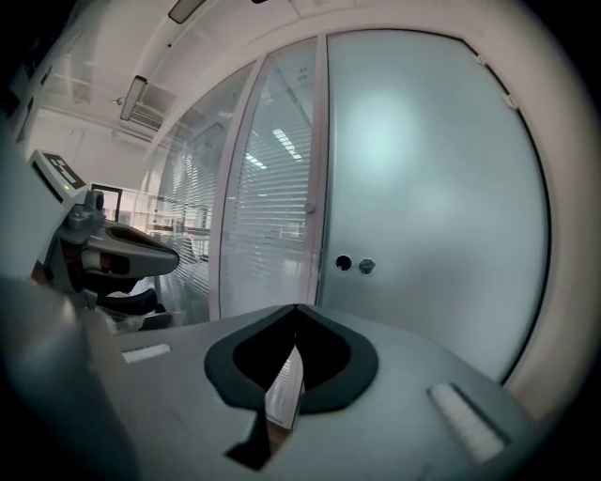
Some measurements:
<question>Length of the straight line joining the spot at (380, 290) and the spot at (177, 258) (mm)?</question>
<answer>412mm.</answer>
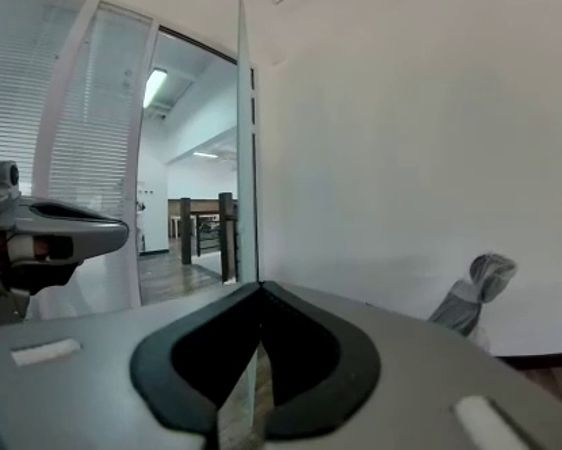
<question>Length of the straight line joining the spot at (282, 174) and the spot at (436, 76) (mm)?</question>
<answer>1235mm.</answer>
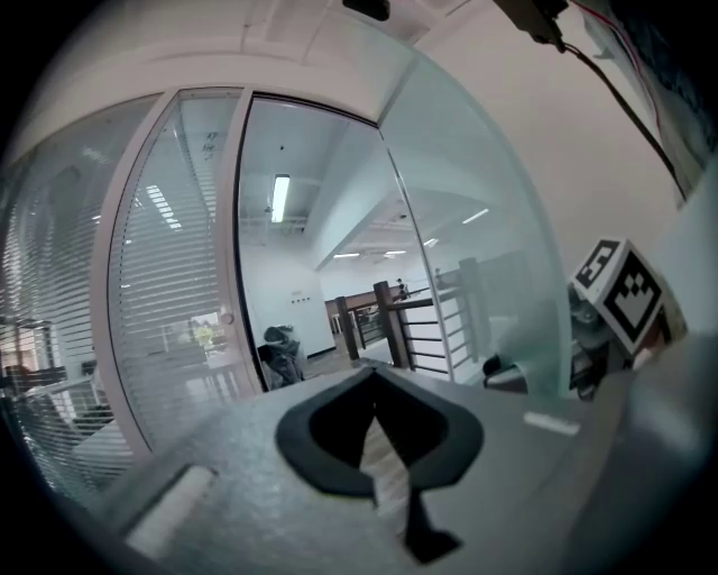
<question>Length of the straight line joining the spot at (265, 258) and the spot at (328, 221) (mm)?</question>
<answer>1621mm.</answer>
